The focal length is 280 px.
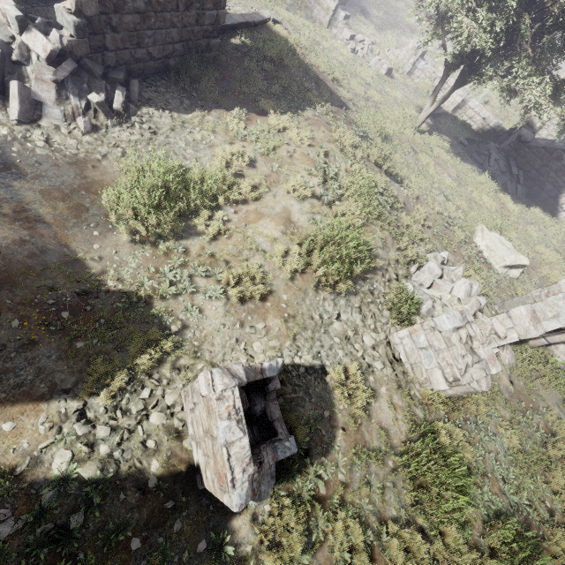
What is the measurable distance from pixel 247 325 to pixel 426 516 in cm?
443

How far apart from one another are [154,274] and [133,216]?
49.6 inches

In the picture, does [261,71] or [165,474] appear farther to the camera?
[261,71]

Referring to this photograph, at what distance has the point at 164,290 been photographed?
17.8 feet

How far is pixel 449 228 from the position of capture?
11.6 meters

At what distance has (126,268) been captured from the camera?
17.7 feet

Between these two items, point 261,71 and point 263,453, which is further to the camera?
point 261,71

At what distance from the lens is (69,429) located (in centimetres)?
378

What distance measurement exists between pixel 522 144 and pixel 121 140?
70.9 ft

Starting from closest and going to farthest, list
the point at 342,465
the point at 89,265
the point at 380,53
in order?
the point at 342,465 < the point at 89,265 < the point at 380,53

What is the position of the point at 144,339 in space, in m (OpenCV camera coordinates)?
(-2.34, 0.96, 4.78)

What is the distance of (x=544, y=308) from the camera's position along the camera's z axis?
757 cm

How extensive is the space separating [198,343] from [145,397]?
1162mm

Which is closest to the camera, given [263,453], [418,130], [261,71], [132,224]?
[263,453]

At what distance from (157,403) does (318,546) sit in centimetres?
300

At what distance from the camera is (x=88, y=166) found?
628 centimetres

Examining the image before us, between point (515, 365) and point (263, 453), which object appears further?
point (515, 365)

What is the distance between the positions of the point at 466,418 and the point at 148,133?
10.4 metres

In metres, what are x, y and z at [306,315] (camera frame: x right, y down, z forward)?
(0.52, 0.71, 6.04)

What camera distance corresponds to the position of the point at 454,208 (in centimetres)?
1252

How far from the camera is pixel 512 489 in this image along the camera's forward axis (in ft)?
18.3

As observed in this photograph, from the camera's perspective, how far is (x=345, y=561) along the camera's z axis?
399cm

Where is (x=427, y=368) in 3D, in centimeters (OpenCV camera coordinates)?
(300, 178, 584)
